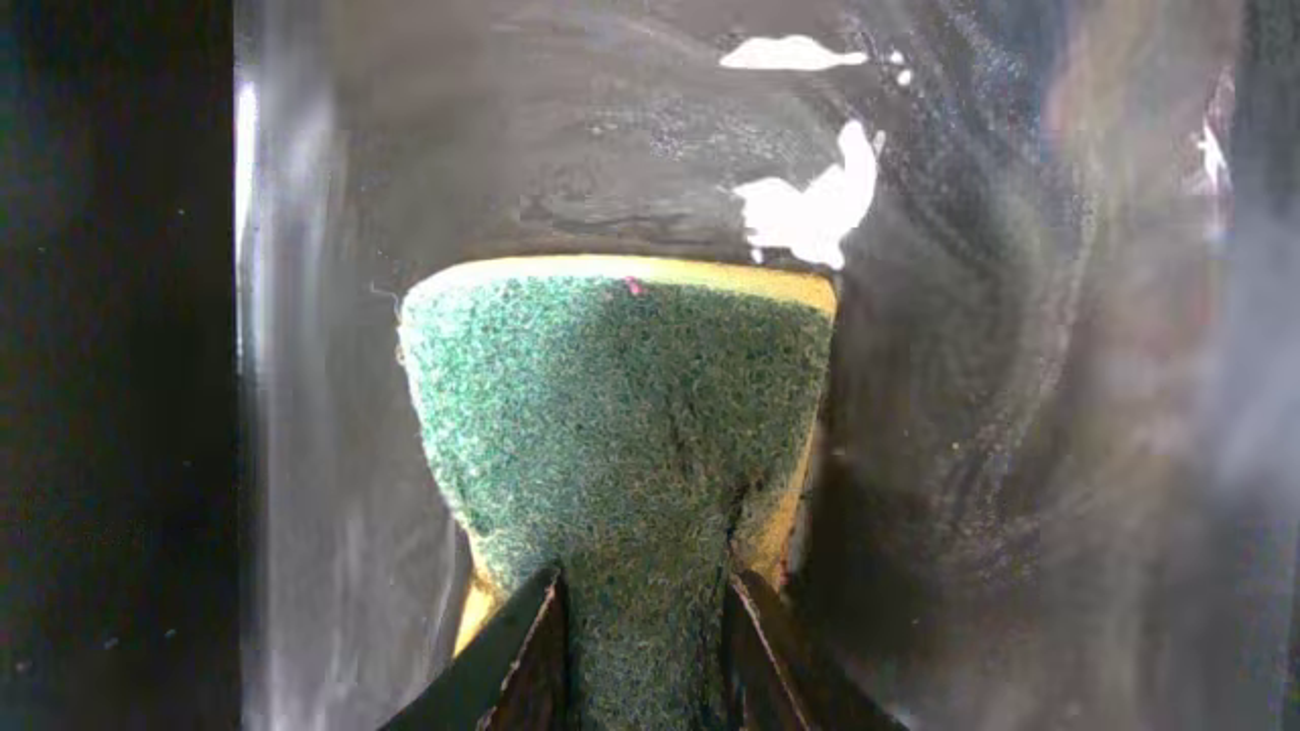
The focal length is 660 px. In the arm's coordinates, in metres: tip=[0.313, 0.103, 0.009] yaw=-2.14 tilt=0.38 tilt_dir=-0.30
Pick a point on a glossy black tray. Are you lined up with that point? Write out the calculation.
Glossy black tray: pixel (1018, 506)
Going straight down, the gripper lands at: (642, 604)
Error right in the picture ≈ 0.058 m
Error up in the picture ≈ 0.012 m
Picture right, in the arm's axes = (cos(yaw), sin(yaw)) = (cos(-2.14), sin(-2.14)) = (-0.539, -0.842)
Picture up, in the arm's axes = (-sin(yaw), cos(yaw)) = (0.842, -0.539)
Move = error right × picture right + error up × picture up = 0.058 × (-0.539, -0.842) + 0.012 × (0.842, -0.539) = (-0.021, -0.055) m
Goal = tip + move = (0.313, 0.103) + (-0.021, -0.055) = (0.292, 0.048) m
Length of the move = √((-0.021)² + (-0.055)²) = 0.059 m
Lined up (within 0.02 m)? 0.059 ≥ 0.02, so no
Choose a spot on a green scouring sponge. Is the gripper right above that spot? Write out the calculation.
Green scouring sponge: pixel (618, 407)
Going straight down, the gripper lands at: (642, 604)
Error right in the picture ≈ -0.004 m
Error up in the picture ≈ 0.028 m
Picture right, in the arm's axes = (cos(yaw), sin(yaw)) = (cos(-2.14), sin(-2.14)) = (-0.539, -0.842)
Picture up, in the arm's axes = (-sin(yaw), cos(yaw)) = (0.842, -0.539)
Move = error right × picture right + error up × picture up = -0.004 × (-0.539, -0.842) + 0.028 × (0.842, -0.539) = (0.026, -0.012) m
Goal = tip + move = (0.313, 0.103) + (0.026, -0.012) = (0.339, 0.091) m
Length of the move = √(0.026² + (-0.012)²) = 0.029 m
Lined up (within 0.02 m)? 0.029 ≥ 0.02, so no
